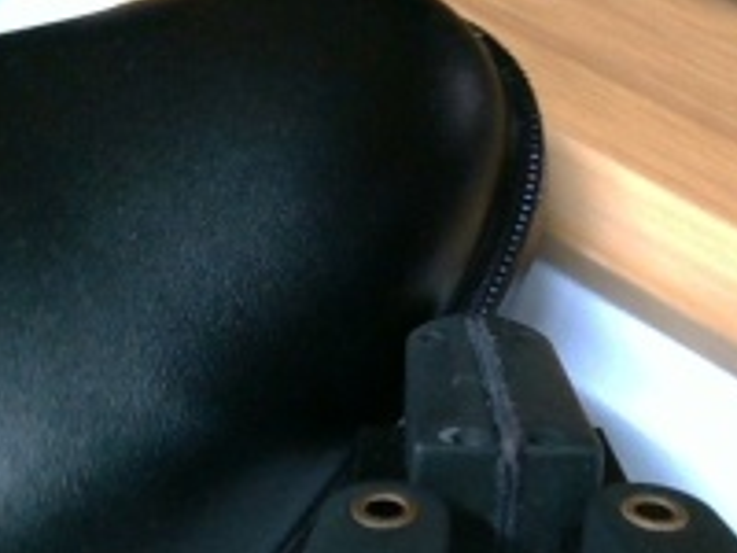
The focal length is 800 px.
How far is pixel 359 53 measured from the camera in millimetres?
115

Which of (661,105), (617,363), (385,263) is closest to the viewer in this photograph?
(385,263)

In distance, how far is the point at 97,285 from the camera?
0.294 ft

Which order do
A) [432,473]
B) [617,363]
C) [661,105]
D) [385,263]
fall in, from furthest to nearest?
1. [661,105]
2. [617,363]
3. [385,263]
4. [432,473]

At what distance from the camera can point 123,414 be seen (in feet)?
0.28

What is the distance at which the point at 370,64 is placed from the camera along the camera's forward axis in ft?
0.38

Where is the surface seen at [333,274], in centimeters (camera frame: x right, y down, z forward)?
(-0.4, 0.0, 9.5)

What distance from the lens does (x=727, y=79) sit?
159 mm

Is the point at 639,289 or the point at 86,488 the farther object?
the point at 639,289

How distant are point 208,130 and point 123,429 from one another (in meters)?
0.04

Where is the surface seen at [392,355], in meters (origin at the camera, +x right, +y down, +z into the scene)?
(0.003, 0.010, 0.105)

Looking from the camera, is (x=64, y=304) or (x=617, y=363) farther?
(x=617, y=363)

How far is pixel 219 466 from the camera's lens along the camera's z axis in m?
0.09

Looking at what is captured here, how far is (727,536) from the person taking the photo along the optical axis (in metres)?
0.07

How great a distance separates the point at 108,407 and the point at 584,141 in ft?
0.35

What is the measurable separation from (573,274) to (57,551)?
0.10 meters

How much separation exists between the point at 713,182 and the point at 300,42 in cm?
8.1

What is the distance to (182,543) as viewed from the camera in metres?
0.09

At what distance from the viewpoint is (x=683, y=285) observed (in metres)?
0.13

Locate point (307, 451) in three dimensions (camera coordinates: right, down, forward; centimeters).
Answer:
(-0.7, 2.1, 9.5)

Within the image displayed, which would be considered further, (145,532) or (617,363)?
(617,363)

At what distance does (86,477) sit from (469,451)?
0.04m

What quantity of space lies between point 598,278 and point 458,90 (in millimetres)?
45
